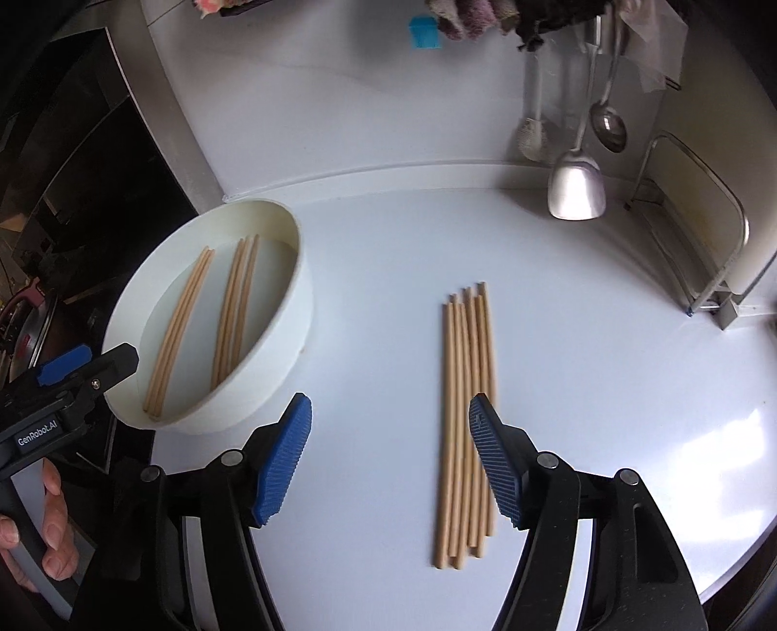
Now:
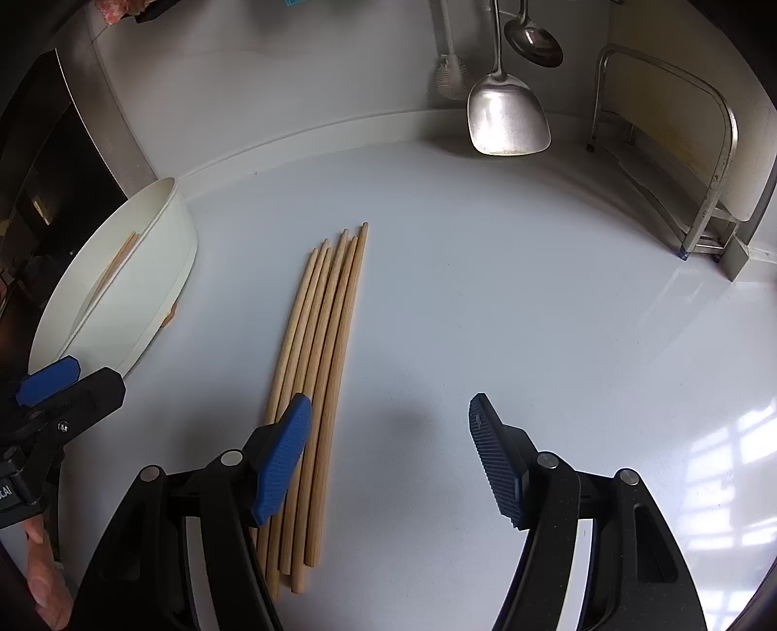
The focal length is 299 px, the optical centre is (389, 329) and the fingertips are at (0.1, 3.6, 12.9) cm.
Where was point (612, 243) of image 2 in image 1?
[642, 305]
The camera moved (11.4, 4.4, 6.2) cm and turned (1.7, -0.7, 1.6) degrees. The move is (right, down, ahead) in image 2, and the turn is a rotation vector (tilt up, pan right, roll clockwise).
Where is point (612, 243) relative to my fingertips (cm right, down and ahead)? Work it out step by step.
Same point in image 1: (642, 305)
Lens distortion: too large to triangulate
Estimated depth ≈ 18.7 cm
Right of the camera ≈ 18.2 cm
Down from the camera ≈ -7.0 cm
Offset = (right, down, depth) - fingertips = (18.2, -7.0, 18.7) - (0.1, 3.6, 12.9) = (18.1, -10.6, 5.8) cm
Between the fingers? no
